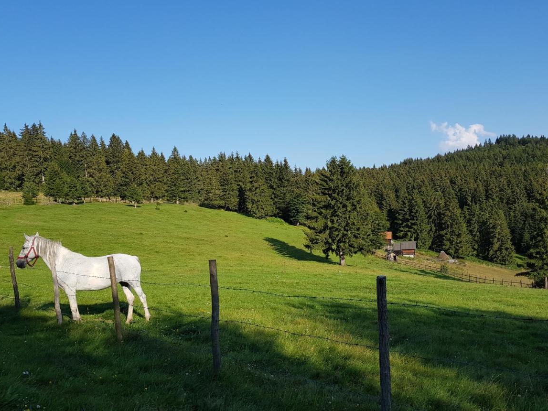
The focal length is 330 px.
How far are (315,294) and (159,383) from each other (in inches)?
609

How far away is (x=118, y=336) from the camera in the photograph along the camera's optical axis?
768 cm

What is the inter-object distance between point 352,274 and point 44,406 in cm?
3045

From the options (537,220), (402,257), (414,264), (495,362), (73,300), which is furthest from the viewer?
(402,257)

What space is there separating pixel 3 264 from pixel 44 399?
110ft

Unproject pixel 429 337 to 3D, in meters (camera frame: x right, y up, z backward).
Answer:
(4.88, -4.14, -10.05)

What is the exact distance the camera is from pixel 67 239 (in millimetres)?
45151

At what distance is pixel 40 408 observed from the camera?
4487 mm

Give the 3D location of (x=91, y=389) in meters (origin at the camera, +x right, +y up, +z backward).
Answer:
(-2.87, -2.90, -5.25)

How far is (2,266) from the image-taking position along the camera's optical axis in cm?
2896

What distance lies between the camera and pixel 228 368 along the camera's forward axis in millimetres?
6350

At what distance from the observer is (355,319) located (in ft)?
41.5

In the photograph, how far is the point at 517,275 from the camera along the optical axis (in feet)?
147

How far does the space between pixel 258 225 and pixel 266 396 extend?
7466 cm

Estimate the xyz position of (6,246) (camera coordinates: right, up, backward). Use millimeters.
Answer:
(-30455, -4764, -38561)

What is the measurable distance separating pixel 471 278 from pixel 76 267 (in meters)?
60.2

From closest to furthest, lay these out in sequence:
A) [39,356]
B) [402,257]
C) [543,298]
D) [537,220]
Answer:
[39,356] → [543,298] → [537,220] → [402,257]

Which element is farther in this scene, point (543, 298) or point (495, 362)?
point (543, 298)

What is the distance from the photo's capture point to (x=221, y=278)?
26056 mm

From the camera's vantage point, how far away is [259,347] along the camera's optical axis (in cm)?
819

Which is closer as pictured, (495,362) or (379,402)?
(379,402)

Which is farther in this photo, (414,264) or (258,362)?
(414,264)

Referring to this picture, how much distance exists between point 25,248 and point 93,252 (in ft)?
111
